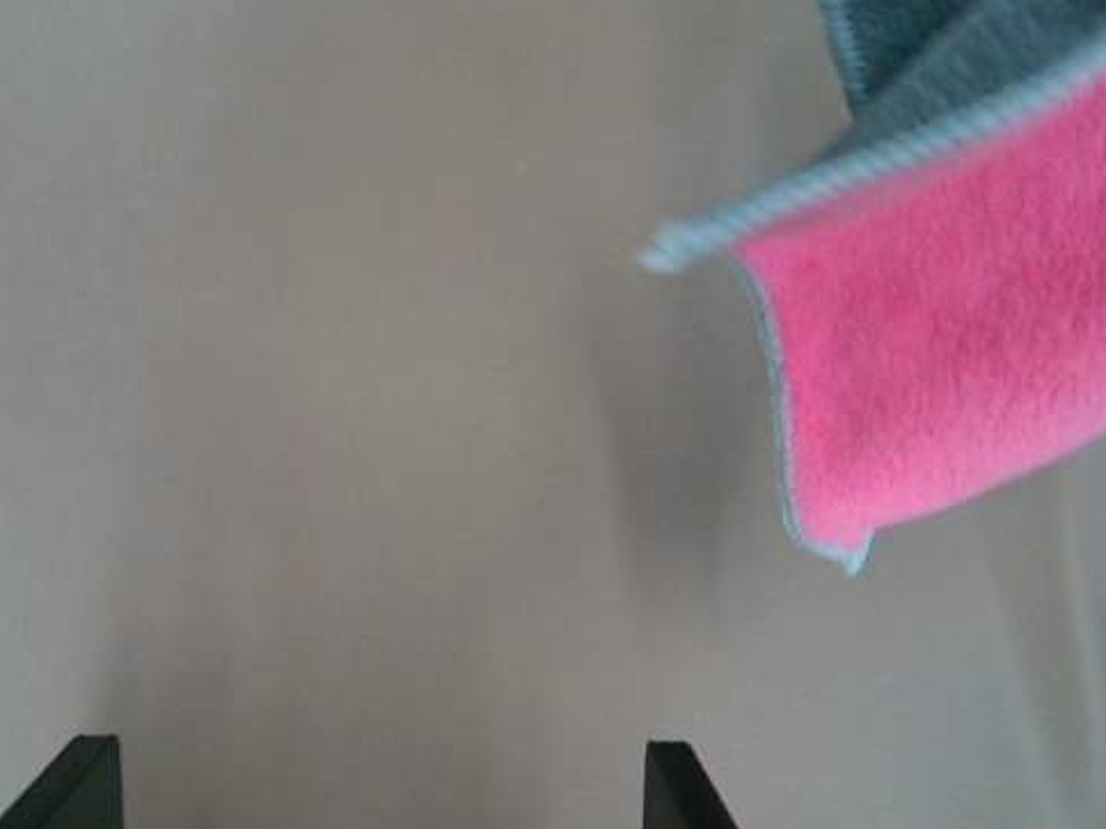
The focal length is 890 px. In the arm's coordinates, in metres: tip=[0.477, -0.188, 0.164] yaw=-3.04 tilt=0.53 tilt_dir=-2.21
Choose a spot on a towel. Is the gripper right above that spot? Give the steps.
Towel: pixel (956, 275)
Going straight down, the gripper lands at: (242, 730)
Offset right in the image ~ 0.148 m
Offset up in the image ~ 0.115 m
Image right, in the arm's axes = (cos(yaw), sin(yaw)) = (cos(-3.04), sin(-3.04)) = (-0.995, -0.101)
Image up, in the arm's axes = (-sin(yaw), cos(yaw)) = (0.101, -0.995)
Move = offset right * image right + offset up * image up = 0.148 * (-0.995, -0.101) + 0.115 * (0.101, -0.995) = (-0.136, -0.129) m
New position = tip + move = (0.477, -0.188) + (-0.136, -0.129) = (0.341, -0.317) m
Distance to move = sqrt((-0.136)**2 + (-0.129)**2) = 0.187 m
Lined up (within 0.02 m)? 0.187 >= 0.02, so no
